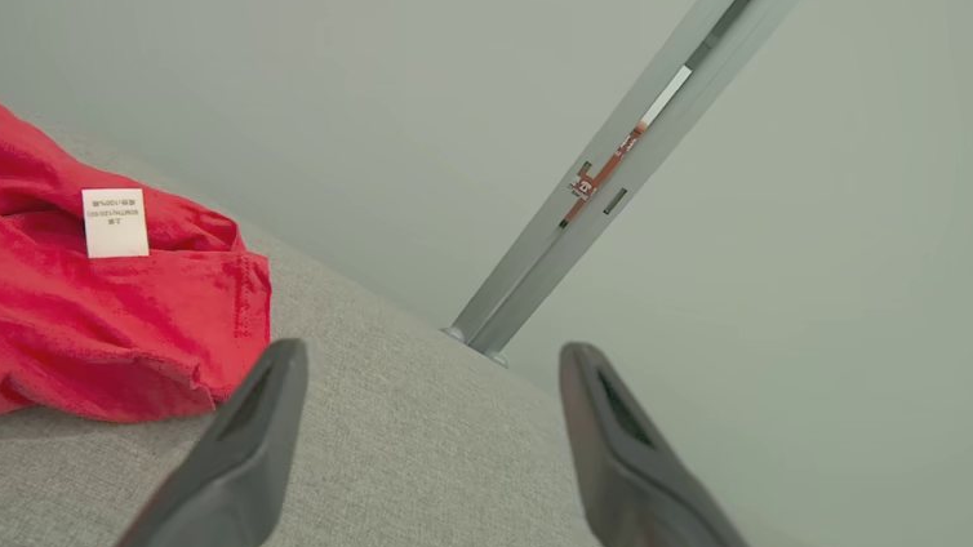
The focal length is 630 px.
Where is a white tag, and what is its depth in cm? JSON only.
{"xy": [116, 223], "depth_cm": 28.7}
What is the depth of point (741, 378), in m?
0.816
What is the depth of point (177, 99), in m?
0.686
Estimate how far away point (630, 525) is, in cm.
7.8
